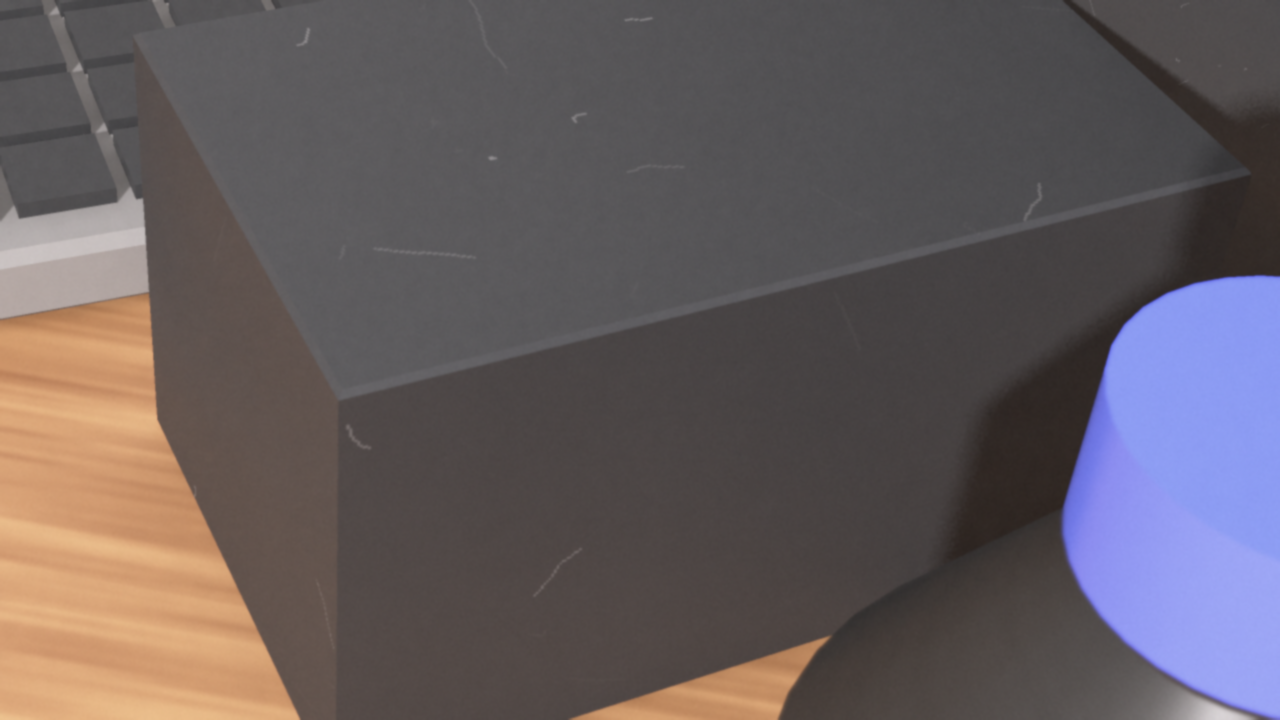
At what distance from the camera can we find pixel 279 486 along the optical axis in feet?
0.947

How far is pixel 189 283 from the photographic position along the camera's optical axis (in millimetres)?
309

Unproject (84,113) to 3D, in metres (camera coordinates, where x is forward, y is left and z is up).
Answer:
(0.383, 0.094, 0.042)

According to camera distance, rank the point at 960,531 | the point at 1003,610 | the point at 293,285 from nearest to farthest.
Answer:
1. the point at 1003,610
2. the point at 293,285
3. the point at 960,531

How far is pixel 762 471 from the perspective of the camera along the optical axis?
0.976 feet

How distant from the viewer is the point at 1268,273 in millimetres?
386

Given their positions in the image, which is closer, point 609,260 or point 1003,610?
point 1003,610

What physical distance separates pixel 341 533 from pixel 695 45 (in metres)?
0.091

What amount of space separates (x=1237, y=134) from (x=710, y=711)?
0.431ft

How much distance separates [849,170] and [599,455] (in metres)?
0.051

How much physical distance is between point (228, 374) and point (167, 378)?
4.0 centimetres

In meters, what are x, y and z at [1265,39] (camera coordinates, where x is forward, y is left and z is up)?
(0.354, -0.098, 0.050)

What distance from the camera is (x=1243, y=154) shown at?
36.8 cm

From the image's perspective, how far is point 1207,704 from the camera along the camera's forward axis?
15.0cm

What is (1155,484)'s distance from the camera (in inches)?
5.60

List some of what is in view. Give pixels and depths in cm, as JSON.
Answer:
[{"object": "box", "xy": [635, 318], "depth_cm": 26.9}]

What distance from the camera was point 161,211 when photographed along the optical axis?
31.4cm

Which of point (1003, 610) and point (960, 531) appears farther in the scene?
point (960, 531)
